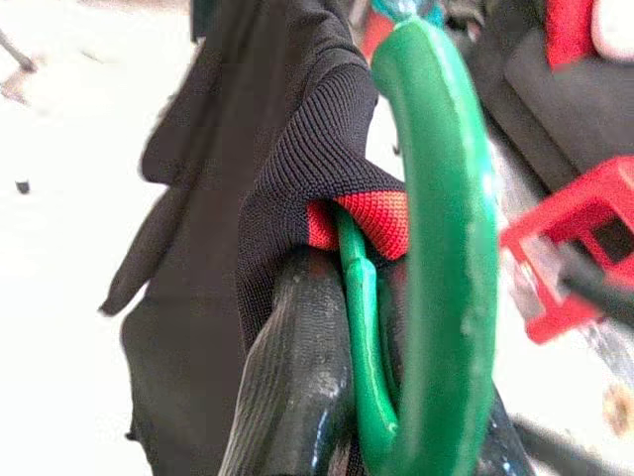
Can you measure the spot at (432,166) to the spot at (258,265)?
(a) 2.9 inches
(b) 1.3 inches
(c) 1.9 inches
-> c
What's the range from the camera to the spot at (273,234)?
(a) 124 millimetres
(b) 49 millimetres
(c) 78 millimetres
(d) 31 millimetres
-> c
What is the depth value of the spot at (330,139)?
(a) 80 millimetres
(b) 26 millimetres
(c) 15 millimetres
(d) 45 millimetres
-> a
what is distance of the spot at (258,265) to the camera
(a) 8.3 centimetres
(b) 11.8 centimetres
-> a
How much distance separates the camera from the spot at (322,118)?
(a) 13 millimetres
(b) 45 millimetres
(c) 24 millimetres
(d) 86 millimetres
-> d
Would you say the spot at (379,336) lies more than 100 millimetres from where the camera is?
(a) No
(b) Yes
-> a
